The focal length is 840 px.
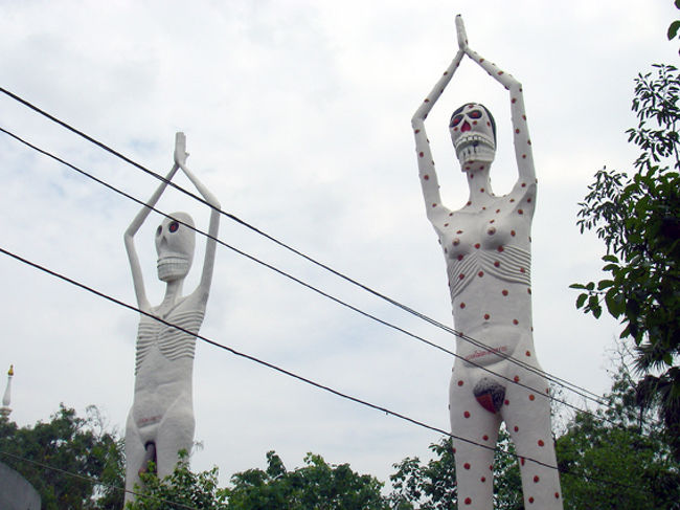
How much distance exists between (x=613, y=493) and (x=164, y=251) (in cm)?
871

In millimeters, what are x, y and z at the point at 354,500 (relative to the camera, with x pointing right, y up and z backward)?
(298, -5168, -17781)

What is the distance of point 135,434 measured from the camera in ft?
42.6

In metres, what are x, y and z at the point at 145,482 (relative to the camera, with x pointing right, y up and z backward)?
(-2.76, -3.23, -12.00)

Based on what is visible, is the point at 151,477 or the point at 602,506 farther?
the point at 602,506

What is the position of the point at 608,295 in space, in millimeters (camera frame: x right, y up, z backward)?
(1726, -262, -5418)

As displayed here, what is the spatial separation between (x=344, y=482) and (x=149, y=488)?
24.7 feet

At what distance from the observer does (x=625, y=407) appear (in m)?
18.7

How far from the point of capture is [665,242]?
557 cm

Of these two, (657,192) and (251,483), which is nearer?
(657,192)

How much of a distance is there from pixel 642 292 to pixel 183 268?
9752 millimetres

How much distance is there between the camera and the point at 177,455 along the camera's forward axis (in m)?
12.5

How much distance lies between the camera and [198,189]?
13.5 m

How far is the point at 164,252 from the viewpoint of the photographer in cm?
1427

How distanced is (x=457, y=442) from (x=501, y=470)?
838cm

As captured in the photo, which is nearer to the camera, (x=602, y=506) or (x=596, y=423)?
(x=602, y=506)

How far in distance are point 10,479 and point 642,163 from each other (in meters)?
7.22

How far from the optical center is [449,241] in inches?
412

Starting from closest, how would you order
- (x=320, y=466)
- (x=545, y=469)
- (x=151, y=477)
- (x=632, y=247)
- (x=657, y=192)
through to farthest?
(x=657, y=192) → (x=632, y=247) → (x=545, y=469) → (x=151, y=477) → (x=320, y=466)

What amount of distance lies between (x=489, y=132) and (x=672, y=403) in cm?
490

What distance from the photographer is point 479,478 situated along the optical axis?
9.34 meters

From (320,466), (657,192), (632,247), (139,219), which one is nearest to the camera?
(657,192)

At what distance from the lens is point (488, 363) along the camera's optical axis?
9578 mm
